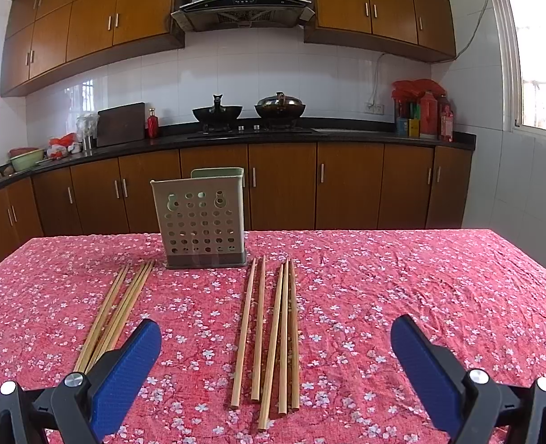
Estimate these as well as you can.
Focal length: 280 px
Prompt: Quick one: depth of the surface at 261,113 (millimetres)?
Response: Somewhere near 1670 mm.

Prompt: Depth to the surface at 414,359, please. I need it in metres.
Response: 0.080 m.

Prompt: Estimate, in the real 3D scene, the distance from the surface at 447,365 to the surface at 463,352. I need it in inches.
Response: Estimated: 9.7 in.

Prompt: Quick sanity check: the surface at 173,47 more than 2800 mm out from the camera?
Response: No.

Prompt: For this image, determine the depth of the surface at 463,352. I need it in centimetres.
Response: The camera is 22.8 cm from the surface at 463,352.

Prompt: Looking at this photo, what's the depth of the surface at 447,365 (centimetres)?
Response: Approximately 6.5 cm.

